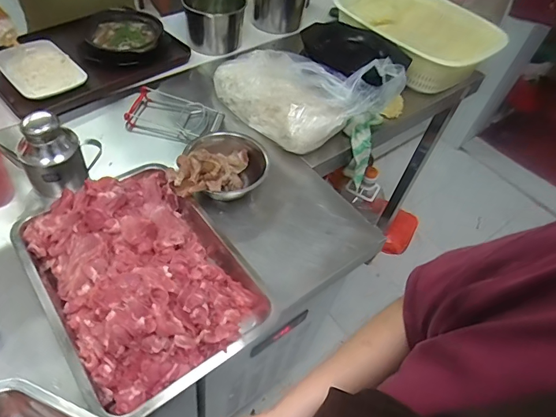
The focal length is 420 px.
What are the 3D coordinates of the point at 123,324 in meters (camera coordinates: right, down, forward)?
(-0.177, 0.132, 0.468)

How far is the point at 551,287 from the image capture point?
0.23 meters

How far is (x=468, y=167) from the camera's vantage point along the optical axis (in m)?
1.86

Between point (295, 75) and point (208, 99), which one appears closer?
point (295, 75)

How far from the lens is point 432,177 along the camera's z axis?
1794mm

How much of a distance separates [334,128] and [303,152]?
3.00 inches

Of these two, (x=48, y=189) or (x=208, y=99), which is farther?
(x=208, y=99)

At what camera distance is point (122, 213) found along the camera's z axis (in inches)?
23.98

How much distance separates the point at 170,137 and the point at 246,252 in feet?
1.02

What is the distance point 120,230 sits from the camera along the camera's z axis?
0.59 meters

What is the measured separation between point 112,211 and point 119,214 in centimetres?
1.4

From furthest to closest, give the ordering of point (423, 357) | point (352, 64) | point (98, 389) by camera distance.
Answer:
point (352, 64) > point (98, 389) > point (423, 357)

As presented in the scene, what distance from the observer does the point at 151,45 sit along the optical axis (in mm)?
872

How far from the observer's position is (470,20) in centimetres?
89.4

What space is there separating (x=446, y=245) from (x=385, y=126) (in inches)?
39.96

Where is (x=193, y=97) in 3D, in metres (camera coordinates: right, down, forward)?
(-0.192, -0.253, 0.944)

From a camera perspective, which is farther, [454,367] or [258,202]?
[258,202]

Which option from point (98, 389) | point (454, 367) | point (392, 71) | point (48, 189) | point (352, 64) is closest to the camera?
point (454, 367)

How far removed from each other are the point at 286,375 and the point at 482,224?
109.4 cm

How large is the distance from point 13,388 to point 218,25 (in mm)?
808

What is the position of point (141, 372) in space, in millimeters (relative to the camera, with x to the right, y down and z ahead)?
(-161, 194, 485)

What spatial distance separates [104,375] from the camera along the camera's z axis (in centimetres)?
48.3

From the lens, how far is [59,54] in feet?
2.77
